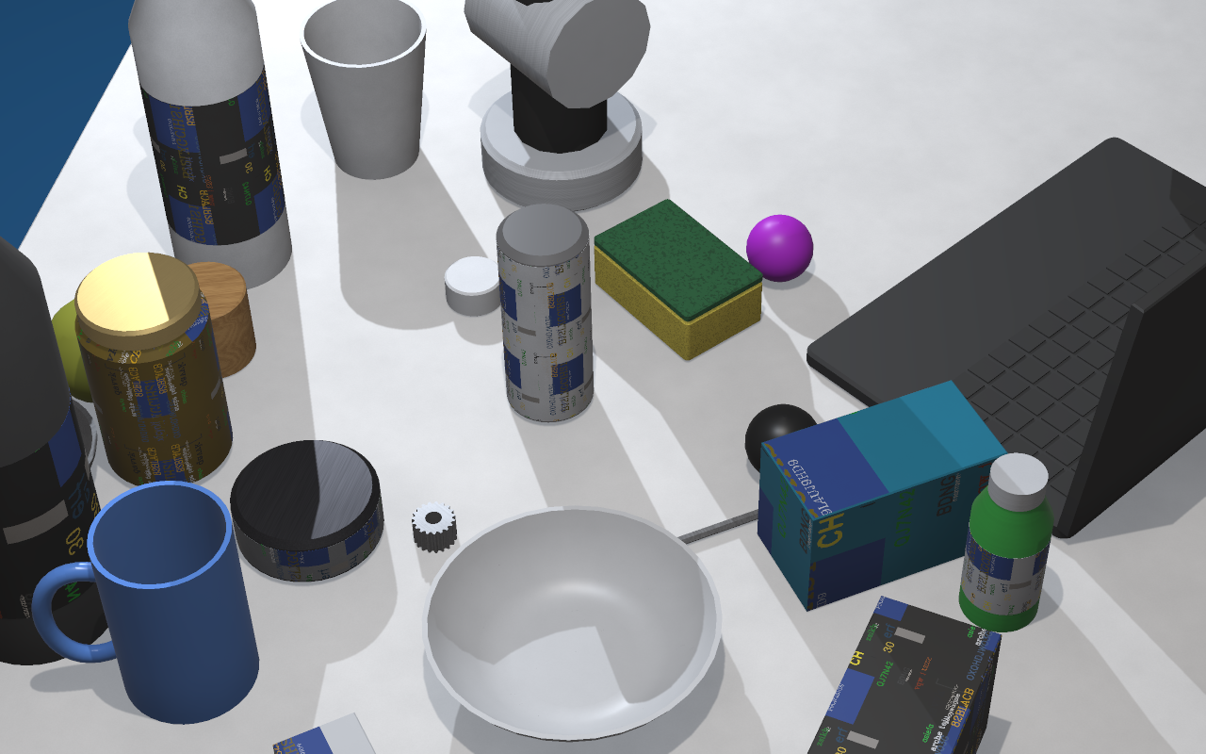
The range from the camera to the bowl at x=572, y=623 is 1.25 m.
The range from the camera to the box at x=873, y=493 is 1.21 m.
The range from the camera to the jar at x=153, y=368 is 1.25 m.
